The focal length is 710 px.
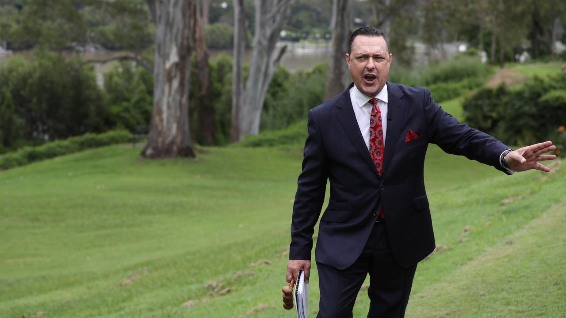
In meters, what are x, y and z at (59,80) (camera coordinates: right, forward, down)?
(-10.94, 34.72, -3.84)

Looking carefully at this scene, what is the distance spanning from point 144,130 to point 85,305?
30301 mm

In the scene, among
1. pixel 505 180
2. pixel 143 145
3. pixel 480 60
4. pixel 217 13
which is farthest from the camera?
pixel 217 13

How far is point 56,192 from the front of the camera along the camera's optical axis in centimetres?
1694

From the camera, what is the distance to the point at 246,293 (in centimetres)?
725

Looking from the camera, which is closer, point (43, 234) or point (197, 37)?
point (43, 234)

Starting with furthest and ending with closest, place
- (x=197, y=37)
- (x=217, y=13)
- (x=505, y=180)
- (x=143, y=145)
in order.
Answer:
(x=217, y=13), (x=197, y=37), (x=143, y=145), (x=505, y=180)

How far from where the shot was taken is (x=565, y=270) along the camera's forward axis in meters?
5.57

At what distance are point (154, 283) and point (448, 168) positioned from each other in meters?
13.4

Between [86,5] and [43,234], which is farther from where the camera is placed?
[86,5]

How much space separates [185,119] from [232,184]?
4029 mm

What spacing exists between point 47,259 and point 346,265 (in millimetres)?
8697

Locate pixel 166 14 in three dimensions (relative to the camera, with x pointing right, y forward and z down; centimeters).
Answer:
(-344, 2088, -425)

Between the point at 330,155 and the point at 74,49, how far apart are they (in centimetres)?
3026

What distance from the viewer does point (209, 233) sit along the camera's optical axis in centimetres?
1255

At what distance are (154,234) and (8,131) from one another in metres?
23.4

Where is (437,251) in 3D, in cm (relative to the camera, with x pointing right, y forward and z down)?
(161, 743, 97)

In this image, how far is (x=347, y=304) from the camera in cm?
348

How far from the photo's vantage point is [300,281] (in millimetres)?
3607

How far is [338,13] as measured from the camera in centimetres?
2336

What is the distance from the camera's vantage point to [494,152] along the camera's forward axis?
11.2 feet

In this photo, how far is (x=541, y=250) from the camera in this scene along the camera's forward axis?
20.6 feet

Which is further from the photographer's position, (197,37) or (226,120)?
(226,120)
